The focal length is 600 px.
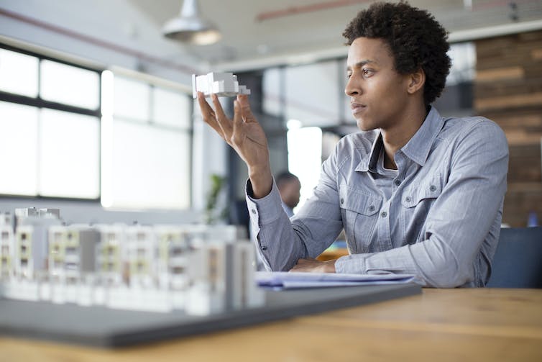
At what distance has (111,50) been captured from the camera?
748cm

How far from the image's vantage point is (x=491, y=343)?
512 millimetres

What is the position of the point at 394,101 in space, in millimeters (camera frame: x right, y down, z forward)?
(344, -221, 1670)

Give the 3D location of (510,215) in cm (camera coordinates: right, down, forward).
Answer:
(267, 38, 671)

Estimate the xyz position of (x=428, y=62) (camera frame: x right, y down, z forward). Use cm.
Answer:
(45, -34, 173)

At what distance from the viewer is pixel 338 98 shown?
330 inches

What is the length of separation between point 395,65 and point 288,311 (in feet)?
3.83

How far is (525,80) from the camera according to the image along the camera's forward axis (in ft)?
22.5

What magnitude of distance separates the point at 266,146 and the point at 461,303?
0.69m

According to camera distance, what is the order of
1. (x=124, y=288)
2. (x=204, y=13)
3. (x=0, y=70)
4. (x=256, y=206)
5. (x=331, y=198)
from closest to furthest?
(x=124, y=288), (x=256, y=206), (x=331, y=198), (x=0, y=70), (x=204, y=13)

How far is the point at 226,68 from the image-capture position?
28.8ft

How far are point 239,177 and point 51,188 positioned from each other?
3.08m

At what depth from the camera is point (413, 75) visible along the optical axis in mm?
1724

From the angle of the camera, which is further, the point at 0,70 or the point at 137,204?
the point at 137,204

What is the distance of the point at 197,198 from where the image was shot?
912 centimetres

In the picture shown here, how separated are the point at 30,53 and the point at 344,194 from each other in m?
5.90

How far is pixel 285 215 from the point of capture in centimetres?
148

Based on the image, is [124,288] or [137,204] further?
[137,204]

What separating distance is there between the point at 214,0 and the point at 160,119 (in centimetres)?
217

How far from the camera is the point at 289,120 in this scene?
8828 mm

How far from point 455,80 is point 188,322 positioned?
7.18 meters

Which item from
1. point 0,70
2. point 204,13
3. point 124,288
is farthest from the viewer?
point 204,13
